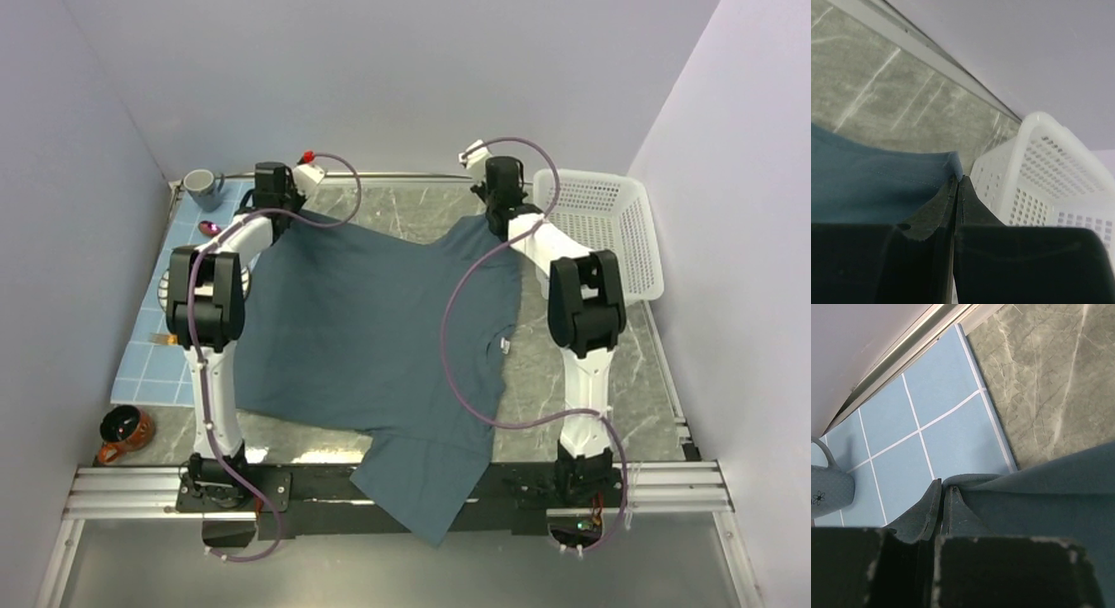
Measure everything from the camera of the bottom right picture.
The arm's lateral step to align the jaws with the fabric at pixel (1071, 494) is 9.6 centimeters right.
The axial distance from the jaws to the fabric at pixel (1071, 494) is 2.1 centimeters.
